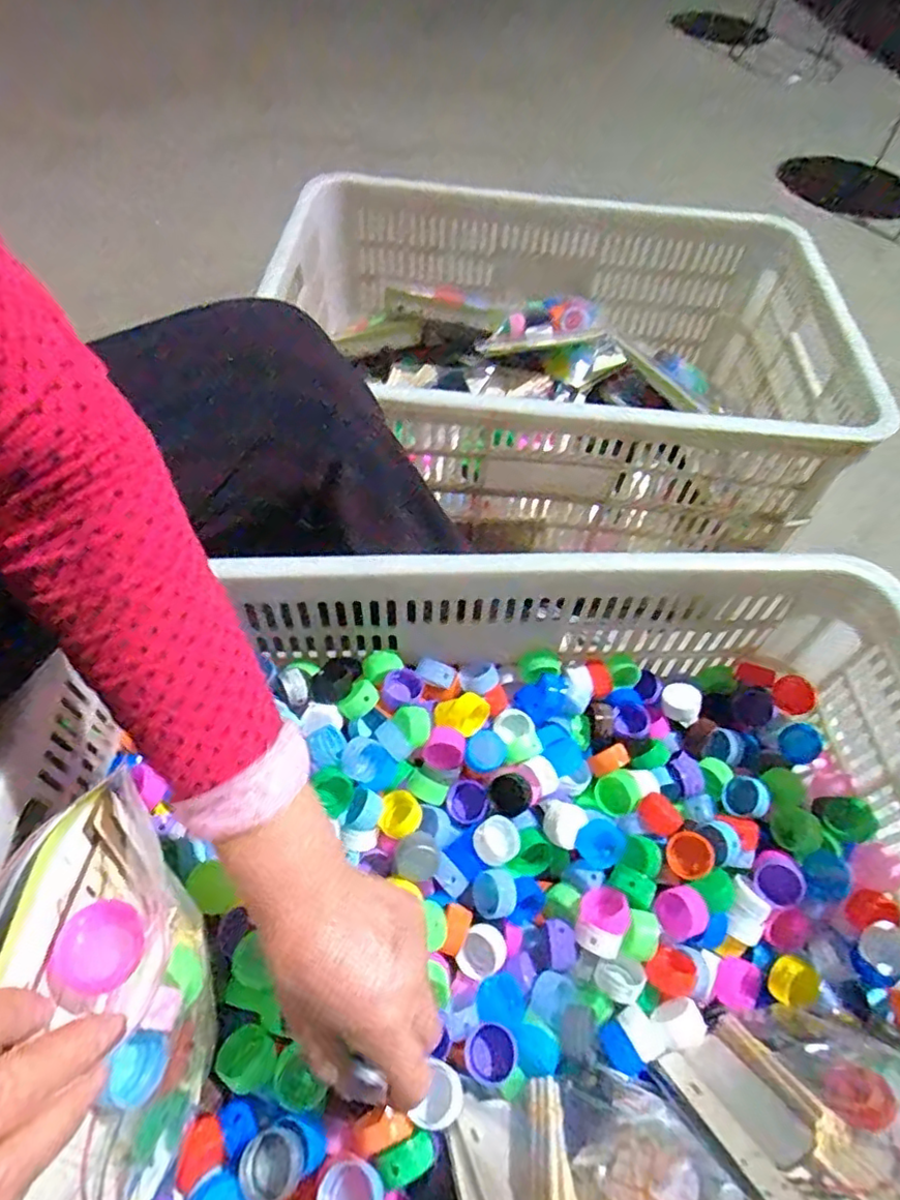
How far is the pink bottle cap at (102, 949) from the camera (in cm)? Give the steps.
Endpoints: (51, 951), (144, 951)
Physical span: about 3.9 cm
Span in the image = 144 - 51 = 93 px
Focal length: about 640 px
Distance from the camera = focal length * physical span / span in the image = 640 * 3.9 / 93 = 26.8 cm
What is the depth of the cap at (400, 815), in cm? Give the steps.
Endpoints: (399, 789), (399, 840)
Physical span: about 3.9 cm
Span in the image = 840 - 789 = 51 px
Distance from the camera = focal length * physical span / span in the image = 640 * 3.9 / 51 = 48.9 cm
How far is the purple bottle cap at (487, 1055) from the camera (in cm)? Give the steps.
Endpoints: (490, 1023), (490, 1088)
Physical span: about 4.1 cm
Span in the image = 1088 - 1023 = 65 px
Distance from the camera = focal length * physical span / span in the image = 640 * 4.1 / 65 = 40.4 cm
